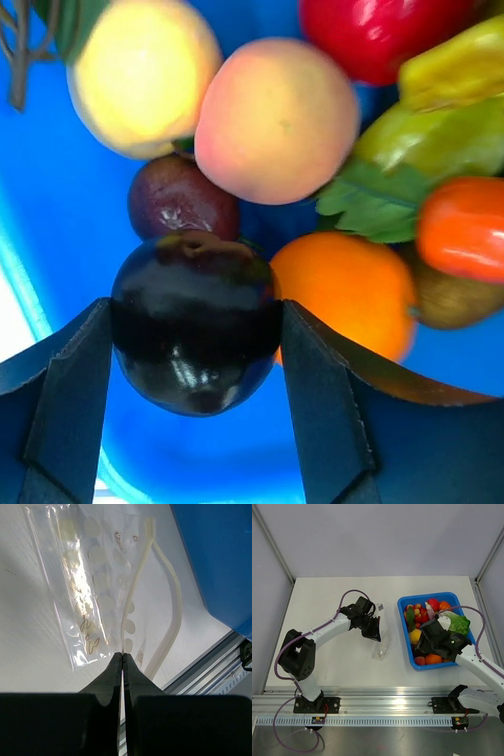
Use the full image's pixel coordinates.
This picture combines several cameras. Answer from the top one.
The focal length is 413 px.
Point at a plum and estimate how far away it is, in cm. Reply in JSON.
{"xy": [194, 334], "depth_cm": 12.3}
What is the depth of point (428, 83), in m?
0.149
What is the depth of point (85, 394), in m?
0.105
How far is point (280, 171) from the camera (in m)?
0.180
